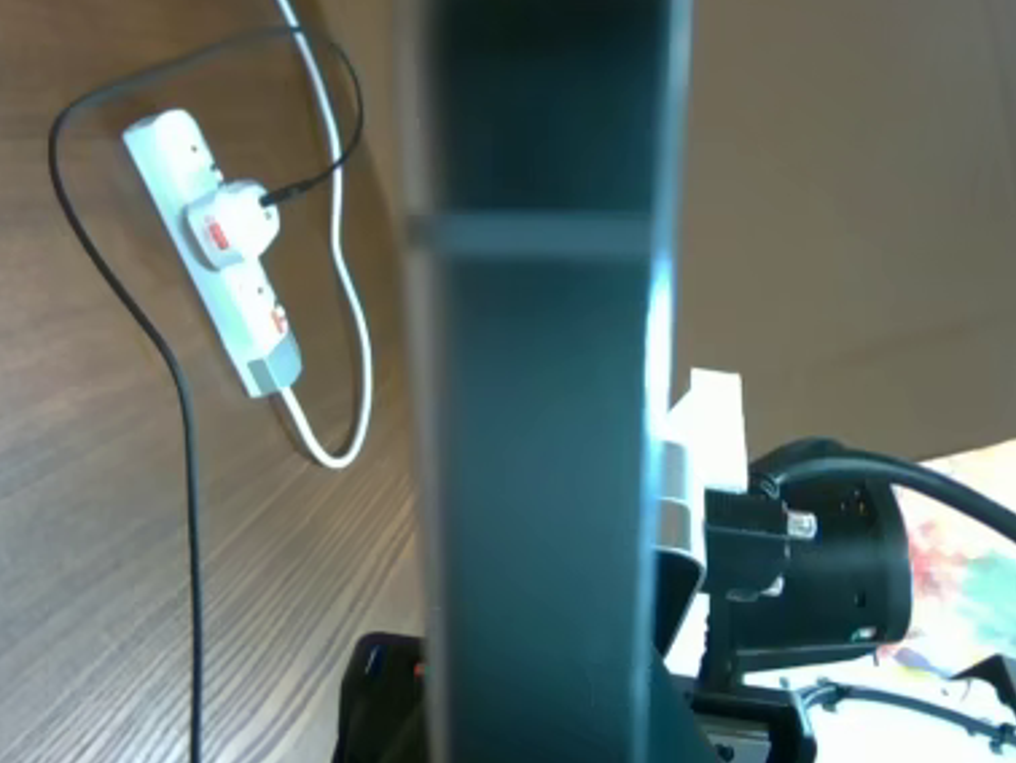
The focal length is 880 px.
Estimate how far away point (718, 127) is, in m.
0.906
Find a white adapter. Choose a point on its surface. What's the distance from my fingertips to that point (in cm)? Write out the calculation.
Where the fingertips would meet: at (556, 665), depth ≈ 9.5 cm
White adapter: at (221, 224), depth ≈ 56.8 cm
Ahead = object depth - fingertip depth = 56.8 - 9.5 = 47.3 cm
Right of the fingertips ≈ -22.3 cm
Down from the fingertips ≈ -12.1 cm
Straight-line distance = √(ahead² + right² + down²) = √(47.3² + (-22.3)² + (-12.1)²) = 53.7 cm
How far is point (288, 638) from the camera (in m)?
0.603
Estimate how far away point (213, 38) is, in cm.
69.2
